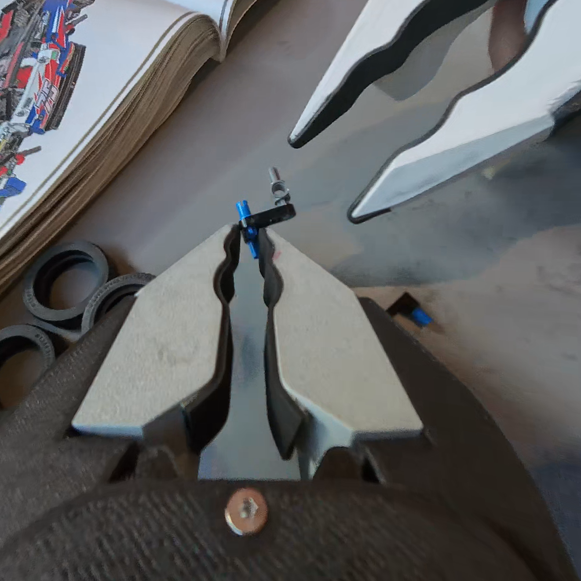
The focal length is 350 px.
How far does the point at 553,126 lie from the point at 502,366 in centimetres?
9.9

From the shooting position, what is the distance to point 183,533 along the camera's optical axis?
0.160ft

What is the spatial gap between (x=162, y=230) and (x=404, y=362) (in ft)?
0.485

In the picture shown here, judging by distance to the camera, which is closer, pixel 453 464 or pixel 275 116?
pixel 453 464

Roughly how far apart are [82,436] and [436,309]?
15.5 cm

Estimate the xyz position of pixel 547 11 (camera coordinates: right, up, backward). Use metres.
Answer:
(0.074, 0.083, -0.108)

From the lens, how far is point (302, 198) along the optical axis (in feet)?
0.636

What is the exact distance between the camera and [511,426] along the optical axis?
159 millimetres

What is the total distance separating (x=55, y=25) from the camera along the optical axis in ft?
0.619

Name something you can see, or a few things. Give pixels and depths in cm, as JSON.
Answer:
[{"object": "open instruction booklet", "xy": [11, 97], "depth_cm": 18.4}, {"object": "small lego assembly", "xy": [266, 212], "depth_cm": 14.0}]

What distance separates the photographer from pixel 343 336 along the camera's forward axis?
0.086m

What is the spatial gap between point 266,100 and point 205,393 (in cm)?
20.6

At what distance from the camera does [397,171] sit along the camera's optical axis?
0.408ft

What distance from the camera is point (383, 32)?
0.417ft

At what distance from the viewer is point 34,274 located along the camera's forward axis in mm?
157

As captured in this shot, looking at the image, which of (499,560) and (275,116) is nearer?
(499,560)

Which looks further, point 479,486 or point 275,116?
point 275,116

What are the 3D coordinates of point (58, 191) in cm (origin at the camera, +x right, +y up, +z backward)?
(-12.0, 5.1, -16.5)
